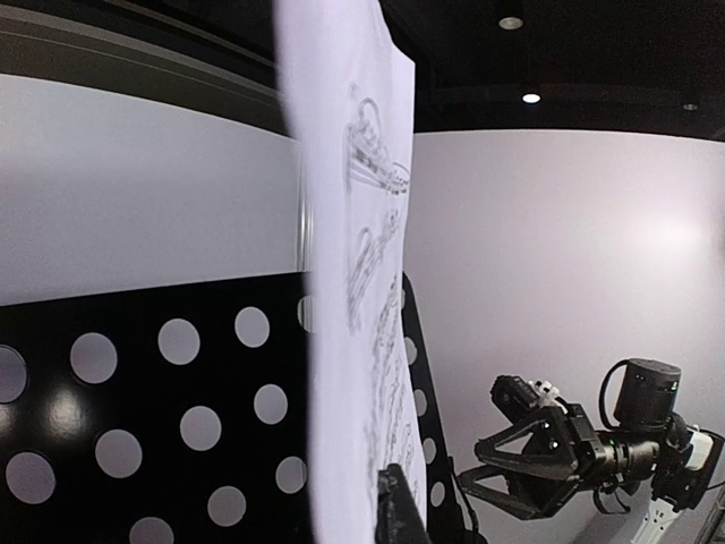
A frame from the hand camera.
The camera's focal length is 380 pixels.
Point (177, 91) lies at roughly 262.9 cm from the camera.
Along the viewing axis, point (607, 118) lies beyond point (485, 272) by 199.3 cm.
The distance from point (518, 414) to point (607, 118) is 340.5 cm.
Going straight from point (264, 206) to point (177, 91) covers 275.1 cm.
In the comparison between point (518, 414) and point (553, 230), the closer to the camera is point (518, 414).
The Euclidean distance from point (553, 230) to point (90, 436) measures 68.8 cm.
Seen from the camera, of point (264, 206) and point (90, 436) the further one is point (264, 206).
